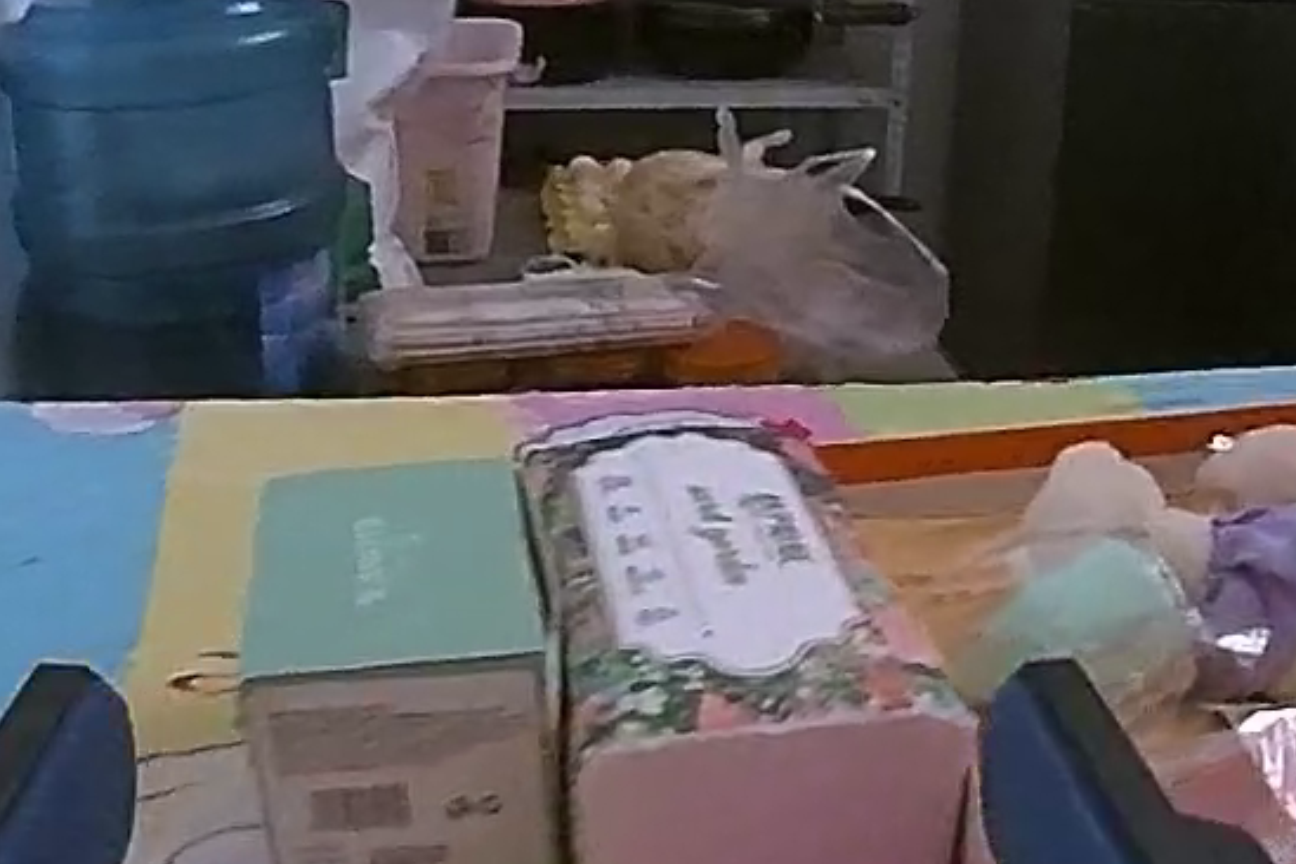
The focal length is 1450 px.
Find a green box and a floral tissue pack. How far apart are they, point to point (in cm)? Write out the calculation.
Green box: pixel (400, 662), depth ~ 28.5 cm
Floral tissue pack: pixel (725, 662), depth ~ 29.7 cm
Gap across the image ~ 6.7 cm
Depth gap = 29.7 - 28.5 = 1.2 cm
Distance = sqrt(gap across the image**2 + depth gap**2) = sqrt(6.7**2 + 1.2**2) = 6.8 cm
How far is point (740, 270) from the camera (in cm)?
119.7
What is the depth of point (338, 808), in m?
0.295
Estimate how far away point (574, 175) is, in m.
1.661
